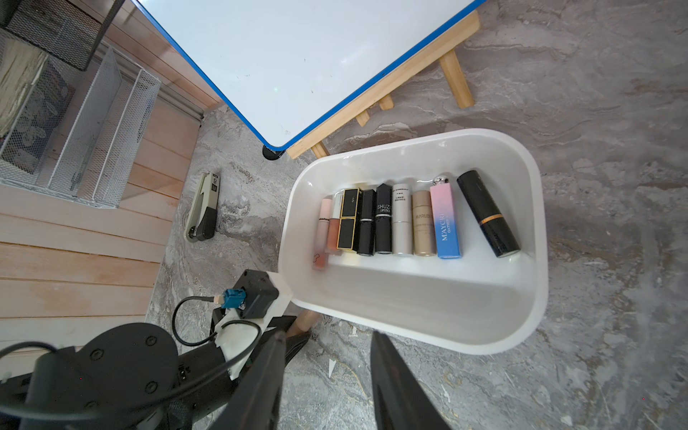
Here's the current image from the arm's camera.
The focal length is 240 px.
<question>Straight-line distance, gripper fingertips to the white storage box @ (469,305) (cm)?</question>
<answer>~17.7 centimeters</answer>
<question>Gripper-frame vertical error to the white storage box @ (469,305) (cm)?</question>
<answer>down: 8.1 centimeters</answer>
